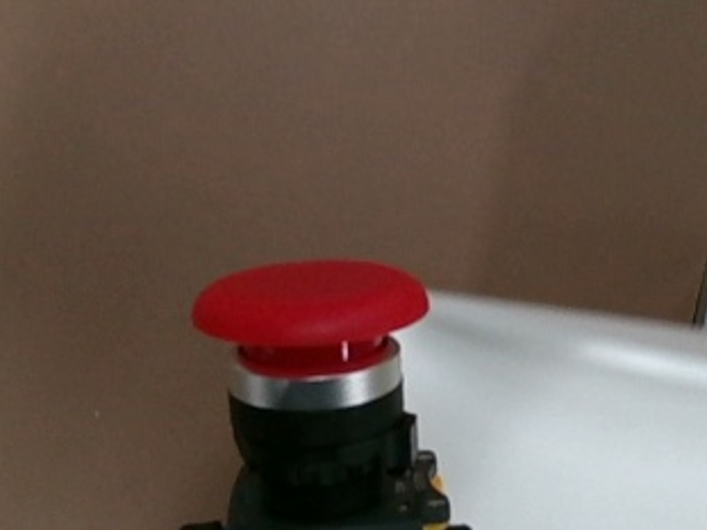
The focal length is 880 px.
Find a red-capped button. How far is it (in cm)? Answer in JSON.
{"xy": [298, 315], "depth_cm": 13.7}
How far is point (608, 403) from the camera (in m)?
0.261
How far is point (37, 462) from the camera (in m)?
0.417
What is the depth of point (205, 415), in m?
0.416
